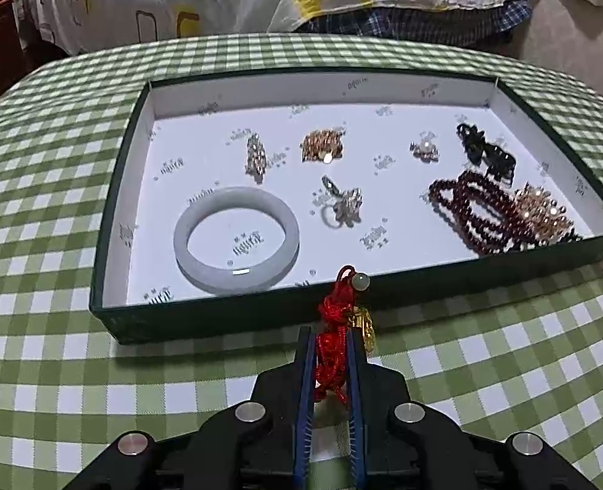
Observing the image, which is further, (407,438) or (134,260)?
(134,260)

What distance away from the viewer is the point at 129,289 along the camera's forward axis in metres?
0.186

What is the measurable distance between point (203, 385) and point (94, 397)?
55 millimetres

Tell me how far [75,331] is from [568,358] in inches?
10.59

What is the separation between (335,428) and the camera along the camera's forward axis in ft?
0.487

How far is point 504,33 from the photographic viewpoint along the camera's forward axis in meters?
1.268

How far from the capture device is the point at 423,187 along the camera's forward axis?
0.249m

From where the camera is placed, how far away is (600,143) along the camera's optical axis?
1.101ft

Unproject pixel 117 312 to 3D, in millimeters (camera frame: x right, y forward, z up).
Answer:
(-77, 142, -28)

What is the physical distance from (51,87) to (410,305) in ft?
1.624

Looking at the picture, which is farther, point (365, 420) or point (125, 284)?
point (125, 284)

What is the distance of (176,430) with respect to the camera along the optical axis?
14.4 centimetres

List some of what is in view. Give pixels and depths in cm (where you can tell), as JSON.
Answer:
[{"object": "red knotted cord charm", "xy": [335, 335]}, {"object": "pale jade bangle", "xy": [236, 238]}, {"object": "gold pendant", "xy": [366, 329]}, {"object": "dark green tray", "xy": [233, 308], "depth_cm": 15.5}]

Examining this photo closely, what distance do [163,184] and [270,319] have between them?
0.127 m

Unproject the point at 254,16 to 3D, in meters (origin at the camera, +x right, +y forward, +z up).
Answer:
(-0.079, 0.504, 0.350)

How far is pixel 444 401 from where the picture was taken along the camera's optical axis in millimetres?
156

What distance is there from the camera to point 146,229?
8.42 inches
